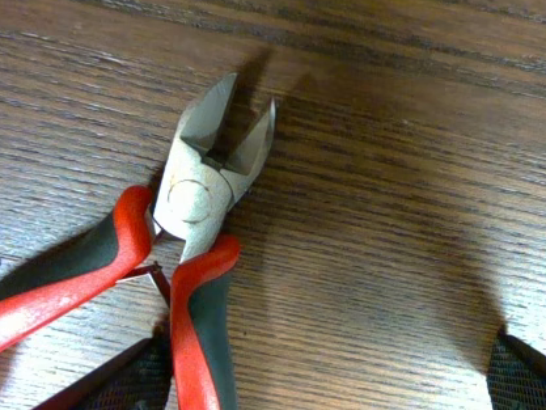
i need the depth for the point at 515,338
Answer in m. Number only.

0.083

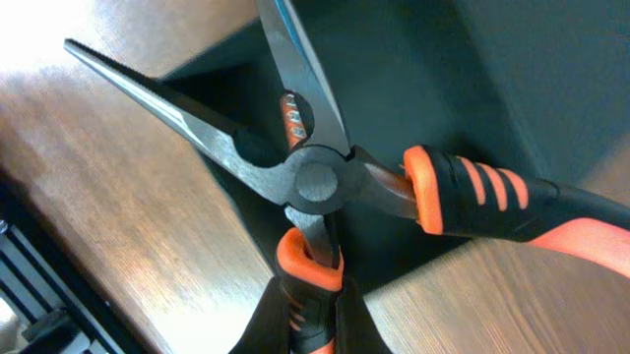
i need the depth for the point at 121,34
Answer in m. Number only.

0.268

